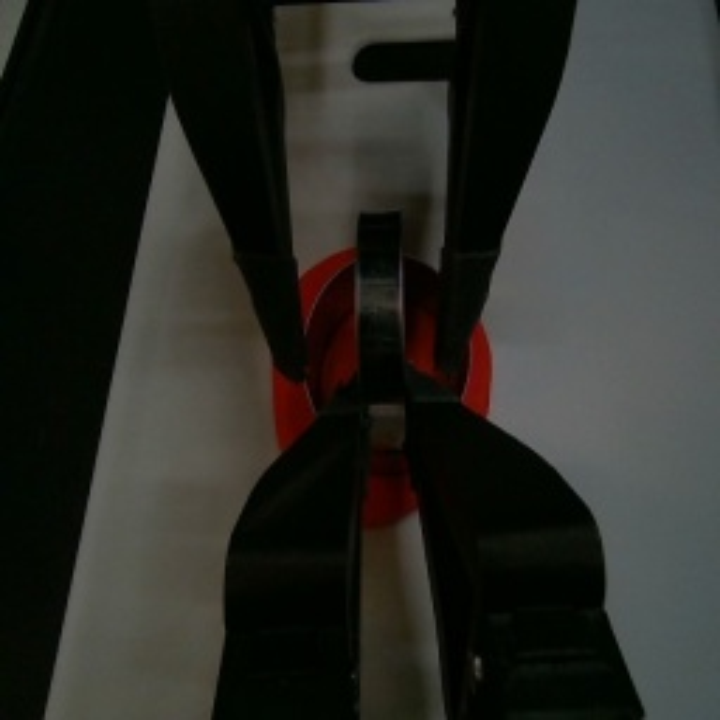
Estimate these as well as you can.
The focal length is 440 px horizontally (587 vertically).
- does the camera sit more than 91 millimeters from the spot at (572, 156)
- Yes.
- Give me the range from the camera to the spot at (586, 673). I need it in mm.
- 65 millimeters or so.
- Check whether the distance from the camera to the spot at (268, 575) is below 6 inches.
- Yes.
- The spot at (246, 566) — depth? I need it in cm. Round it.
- Close to 7 centimeters.
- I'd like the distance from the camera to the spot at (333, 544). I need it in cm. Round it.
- Maybe 7 centimeters.
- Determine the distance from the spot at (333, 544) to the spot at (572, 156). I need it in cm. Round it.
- Best guess: 17 centimeters.
